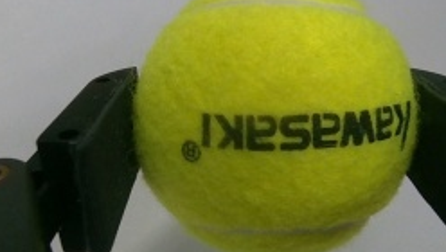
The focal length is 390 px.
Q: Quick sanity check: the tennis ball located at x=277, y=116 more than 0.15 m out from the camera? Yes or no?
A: No.
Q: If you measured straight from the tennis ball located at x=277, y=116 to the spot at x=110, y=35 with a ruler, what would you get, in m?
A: 0.176
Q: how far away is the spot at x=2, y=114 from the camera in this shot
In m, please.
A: 0.184
